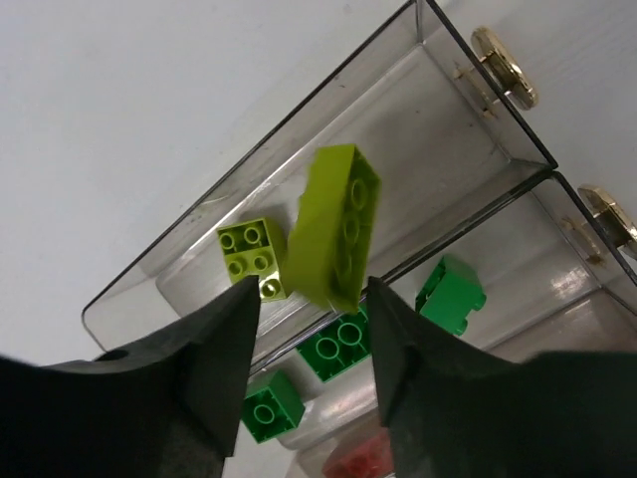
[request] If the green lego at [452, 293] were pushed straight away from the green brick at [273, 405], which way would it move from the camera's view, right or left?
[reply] Right
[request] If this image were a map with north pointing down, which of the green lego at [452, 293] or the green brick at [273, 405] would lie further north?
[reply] The green brick
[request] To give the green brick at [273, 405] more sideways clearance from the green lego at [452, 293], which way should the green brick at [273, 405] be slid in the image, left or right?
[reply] Left
